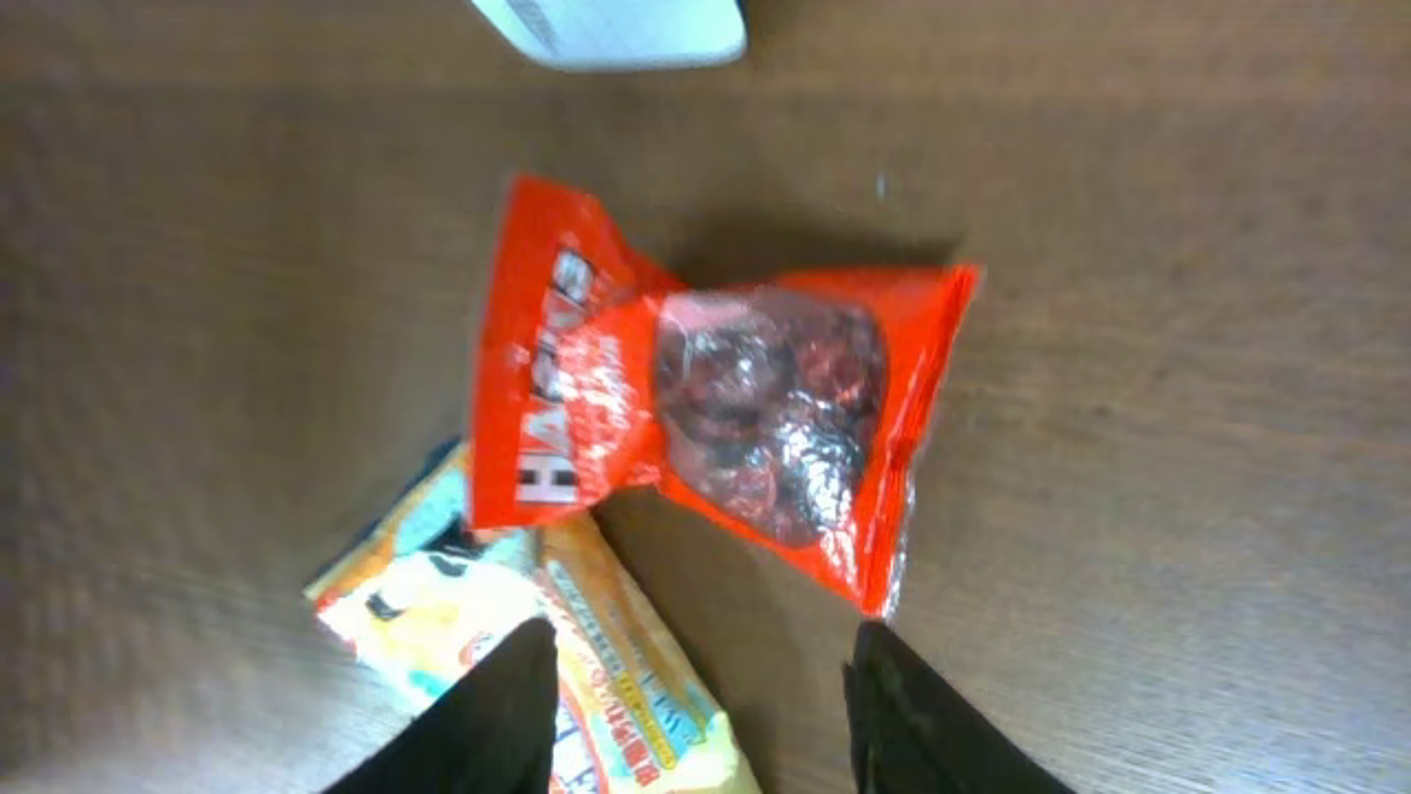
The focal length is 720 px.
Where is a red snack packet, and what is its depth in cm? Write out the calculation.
Position in the image: (741, 398)
Edge pixels: (483, 343), (922, 440)
Size in pixels = sqrt((922 - 483)**2 + (440 - 343)**2) = 450 px
True size ~ 14.1 cm
Depth = focal length * true size / size in pixels = 720 * 14.1 / 450 = 22.6 cm
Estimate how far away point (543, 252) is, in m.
0.231
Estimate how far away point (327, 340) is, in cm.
32.6
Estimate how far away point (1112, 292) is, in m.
0.219
